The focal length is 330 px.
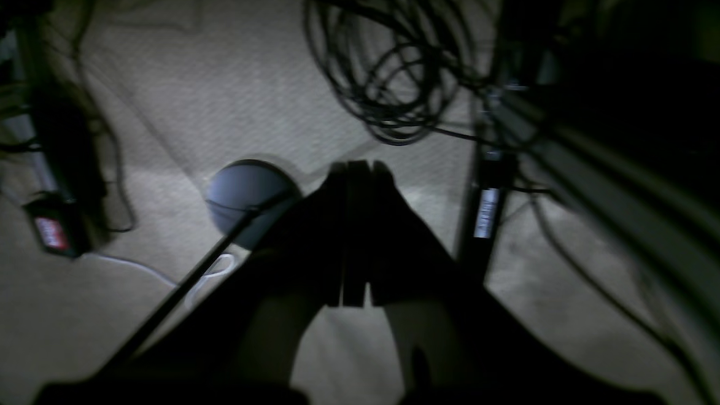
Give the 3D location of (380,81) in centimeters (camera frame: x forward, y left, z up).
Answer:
(39.0, -2.4, 14.1)

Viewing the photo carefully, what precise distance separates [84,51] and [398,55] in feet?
1.439

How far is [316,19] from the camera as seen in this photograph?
14.77 inches

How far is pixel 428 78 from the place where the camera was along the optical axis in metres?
0.377

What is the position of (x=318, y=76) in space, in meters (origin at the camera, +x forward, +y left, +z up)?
(0.403, 0.050, 0.152)

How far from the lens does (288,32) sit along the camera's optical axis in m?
0.388

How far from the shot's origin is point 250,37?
0.401m

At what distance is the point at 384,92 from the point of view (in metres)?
0.393

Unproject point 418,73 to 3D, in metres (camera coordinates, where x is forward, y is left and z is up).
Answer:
(0.377, -0.067, 0.145)

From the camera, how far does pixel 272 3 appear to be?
1.242 ft

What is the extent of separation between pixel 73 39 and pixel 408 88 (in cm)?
46.6

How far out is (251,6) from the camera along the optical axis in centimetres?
38.5

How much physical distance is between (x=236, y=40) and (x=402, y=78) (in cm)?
20.9

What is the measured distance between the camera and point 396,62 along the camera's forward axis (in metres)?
0.377

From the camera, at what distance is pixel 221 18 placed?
0.398m
